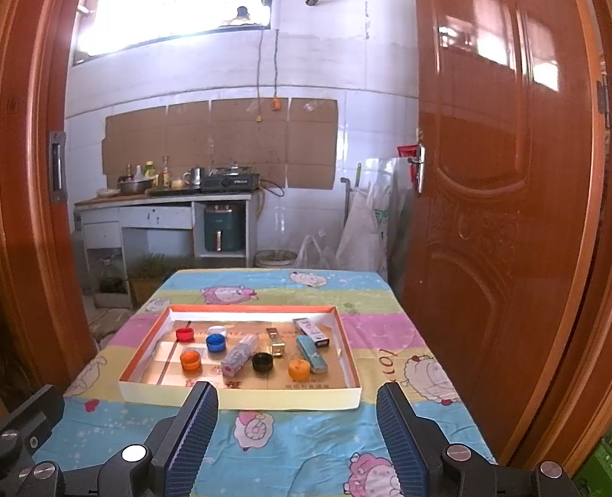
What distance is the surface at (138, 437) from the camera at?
0.28 meters.
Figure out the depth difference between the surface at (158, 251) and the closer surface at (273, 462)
1.88 meters.
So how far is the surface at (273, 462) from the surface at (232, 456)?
0.04 meters.
